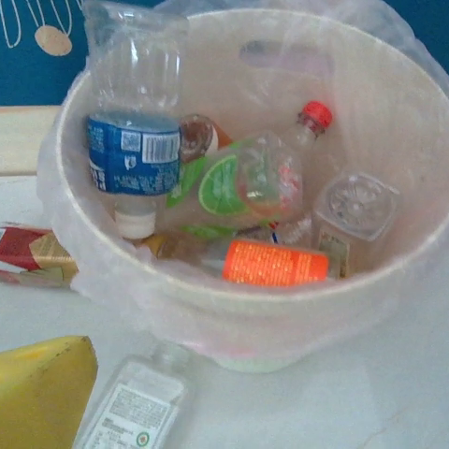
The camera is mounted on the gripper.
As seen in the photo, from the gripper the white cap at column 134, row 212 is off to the left.
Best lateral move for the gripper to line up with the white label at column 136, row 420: left.
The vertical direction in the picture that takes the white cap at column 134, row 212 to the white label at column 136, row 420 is down.
